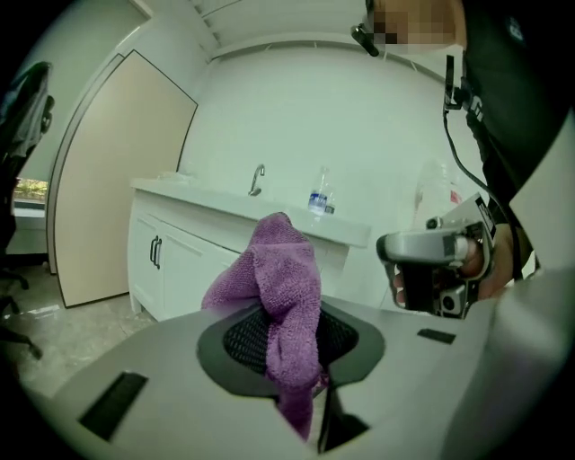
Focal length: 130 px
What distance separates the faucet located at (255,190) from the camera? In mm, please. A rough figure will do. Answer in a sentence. The estimated depth of the faucet located at (255,190) from the camera is 769 millimetres.
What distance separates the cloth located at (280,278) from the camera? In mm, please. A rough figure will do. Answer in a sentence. The estimated depth of the cloth located at (280,278) from the camera is 81 millimetres.
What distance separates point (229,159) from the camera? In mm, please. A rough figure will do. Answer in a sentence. The estimated depth of point (229,159) from the camera is 916 millimetres.
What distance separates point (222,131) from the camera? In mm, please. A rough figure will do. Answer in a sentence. The estimated depth of point (222,131) from the camera is 941 millimetres.
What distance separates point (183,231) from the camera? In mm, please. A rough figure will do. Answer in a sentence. The estimated depth of point (183,231) from the camera is 384 millimetres.
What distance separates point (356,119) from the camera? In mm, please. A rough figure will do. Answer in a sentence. The estimated depth of point (356,119) from the camera is 750 millimetres.
